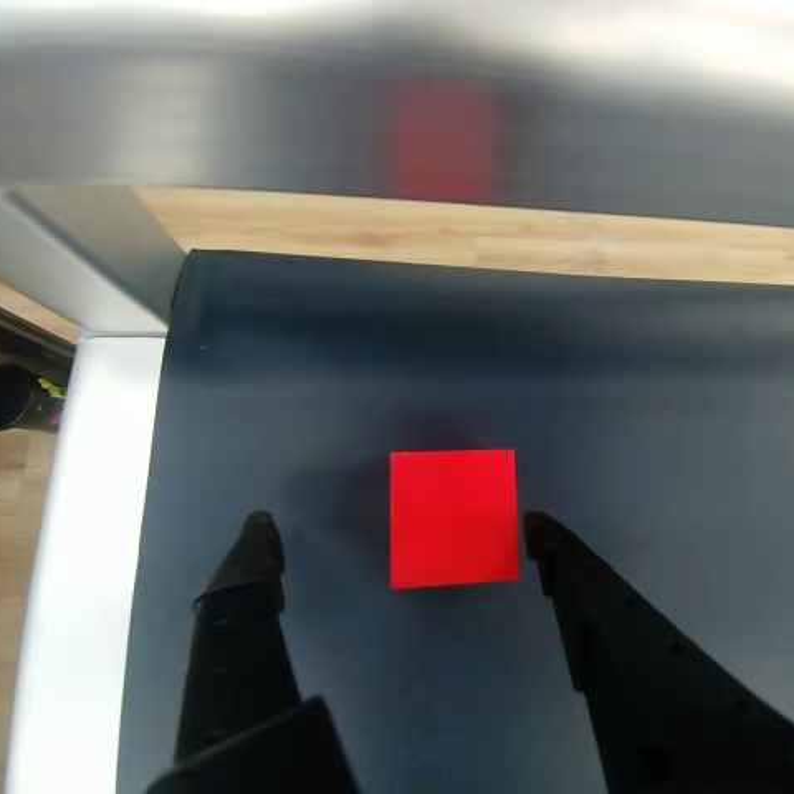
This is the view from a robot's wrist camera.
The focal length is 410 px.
Operator: How wide do my fingers need to spread to hold the small red cube, in meters?
Robot: Roughly 0.029 meters
Operator: How far from the camera would you say the small red cube is, in meters?
Robot: Roughly 0.095 meters
